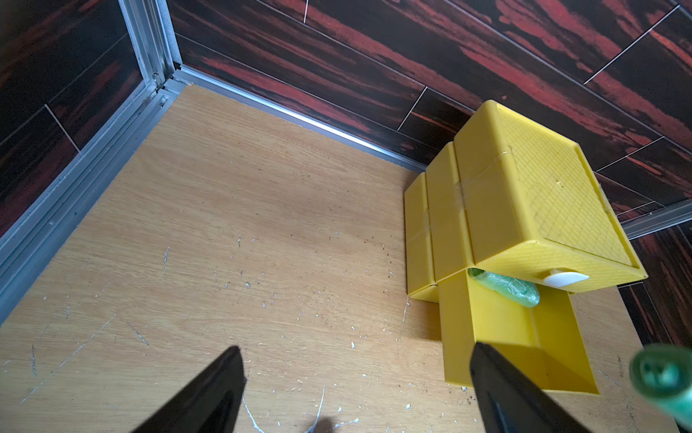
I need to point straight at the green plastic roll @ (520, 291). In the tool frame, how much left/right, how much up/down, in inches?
The gripper should go 9.0 inches right and 5.8 inches down.

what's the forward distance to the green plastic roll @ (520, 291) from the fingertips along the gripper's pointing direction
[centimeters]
19.6 centimeters.

